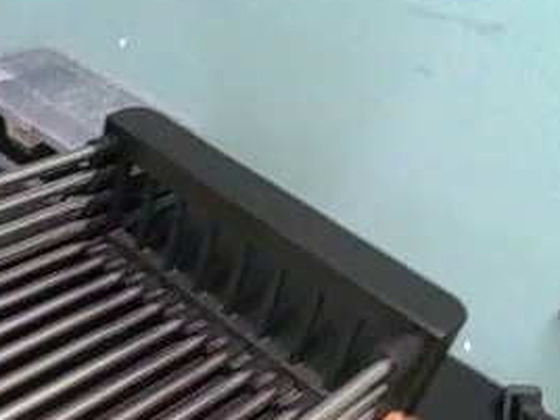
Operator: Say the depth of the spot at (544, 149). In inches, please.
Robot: approx. 16.8 in
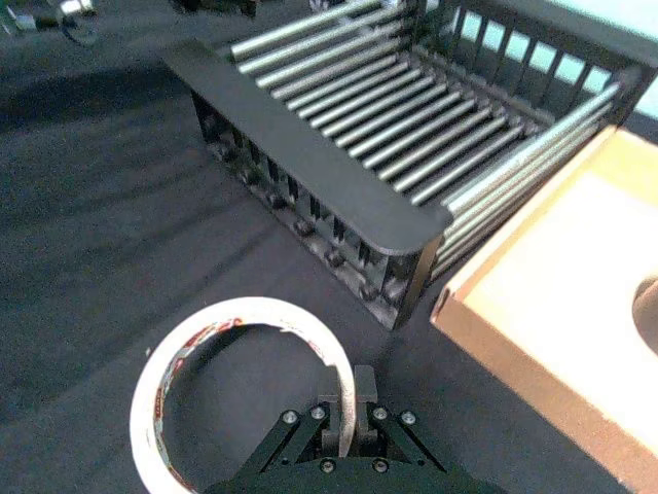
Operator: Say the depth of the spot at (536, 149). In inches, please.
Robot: approx. 8.5 in
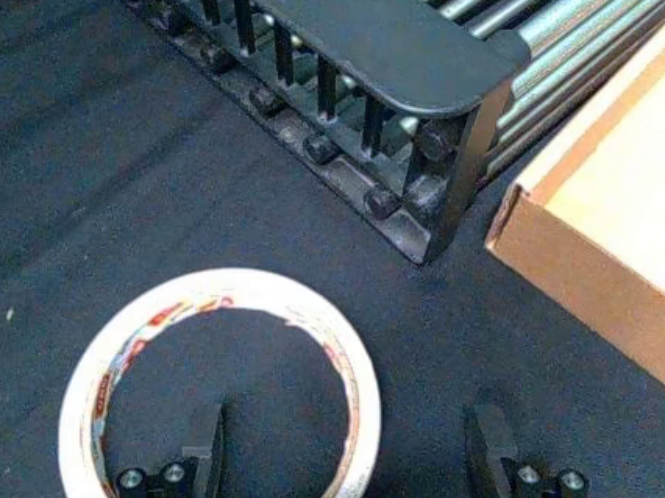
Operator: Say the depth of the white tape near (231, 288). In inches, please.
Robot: approx. 7.9 in
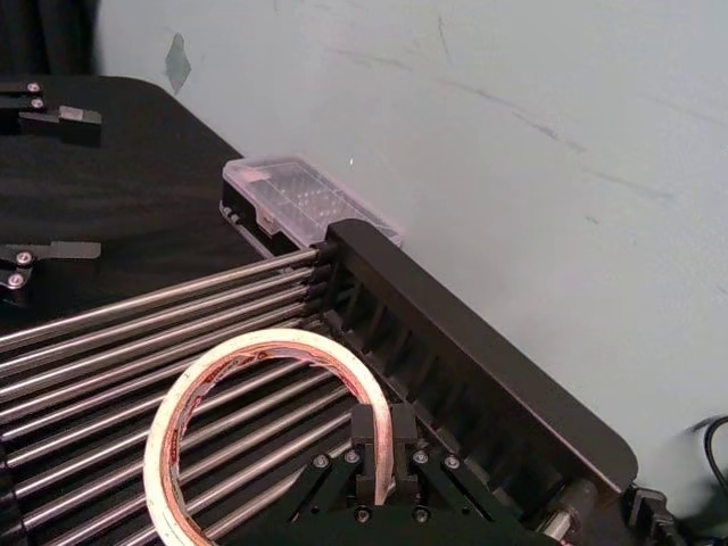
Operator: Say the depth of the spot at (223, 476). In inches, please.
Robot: approx. 9.2 in
